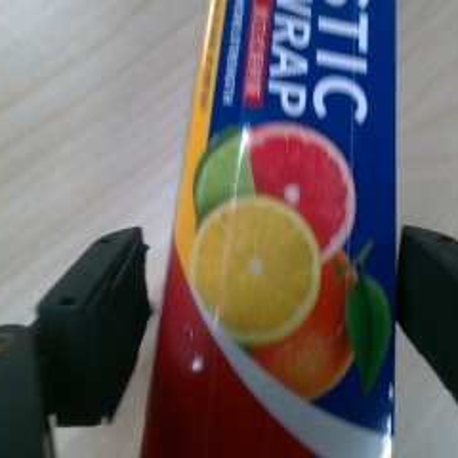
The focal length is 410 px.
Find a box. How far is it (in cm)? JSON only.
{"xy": [271, 386], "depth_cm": 7.5}
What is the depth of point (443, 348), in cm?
7.9
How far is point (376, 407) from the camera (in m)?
0.076
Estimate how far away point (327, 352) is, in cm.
7.7
